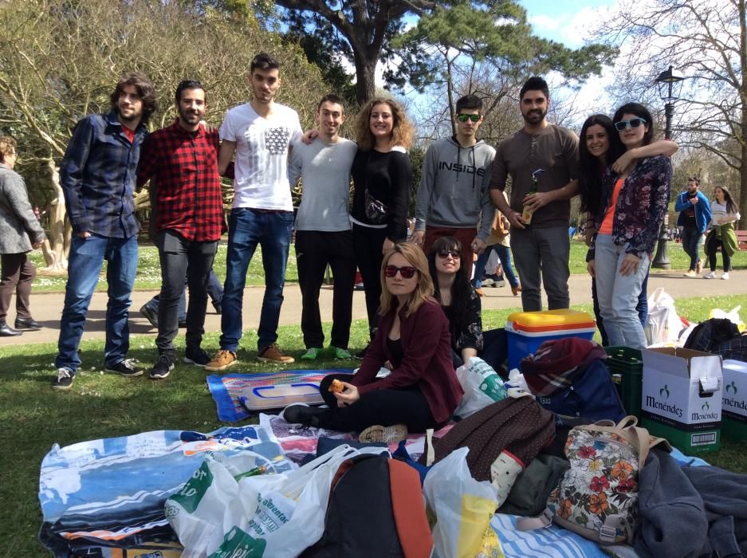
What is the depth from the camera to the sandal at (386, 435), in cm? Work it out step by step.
Edge pixels: (358, 435), (407, 434)
True span across the line of sight ≈ 28.1 cm
Span in the image = √((407 − 358)² + (435 − 434)²) = 49 px
Focal length ≈ 620 px
Distance = focal length × true span / span in the image = 620 × 28.1 / 49 = 355.6 cm
